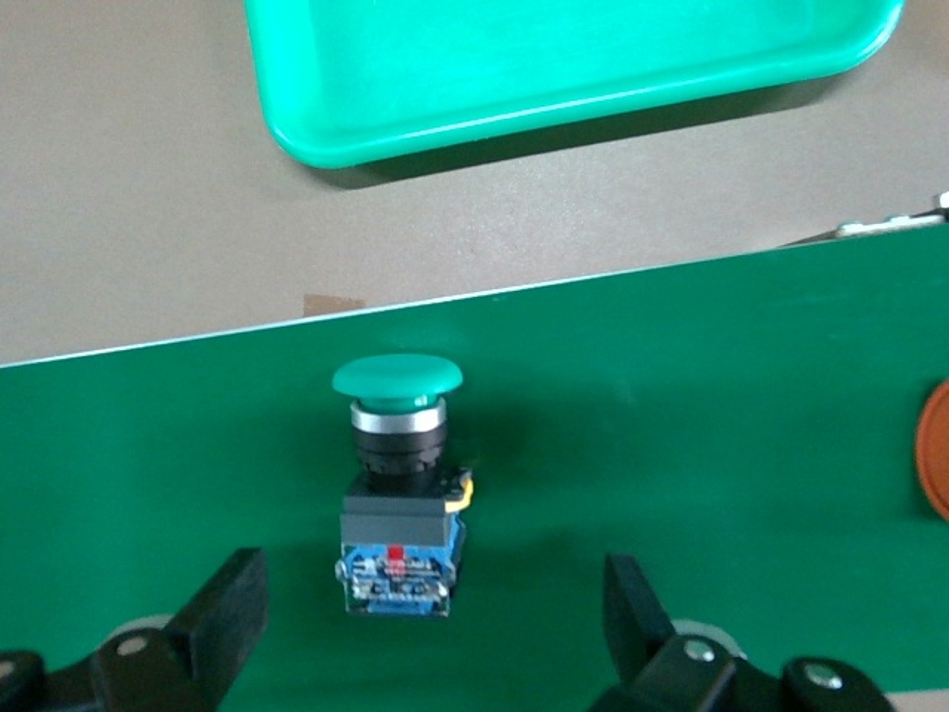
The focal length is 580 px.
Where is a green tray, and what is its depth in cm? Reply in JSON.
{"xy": [366, 80], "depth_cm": 25.7}
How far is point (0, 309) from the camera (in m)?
0.285
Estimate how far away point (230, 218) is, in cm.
26.9
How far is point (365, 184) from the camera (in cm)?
26.2
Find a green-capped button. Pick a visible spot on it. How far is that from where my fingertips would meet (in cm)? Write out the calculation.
Where the fingertips would meet: pixel (440, 567), depth ~ 16.4 cm
Green-capped button: pixel (390, 384), depth ~ 17.8 cm
Ahead = object depth - fingertip depth = 17.8 - 16.4 = 1.4 cm
Right of the fingertips ~ -1.6 cm
Down from the fingertips ~ -5.2 cm
Distance = sqrt(ahead**2 + right**2 + down**2) = sqrt(1.4**2 + (-1.6)**2 + (-5.2)**2) = 5.6 cm
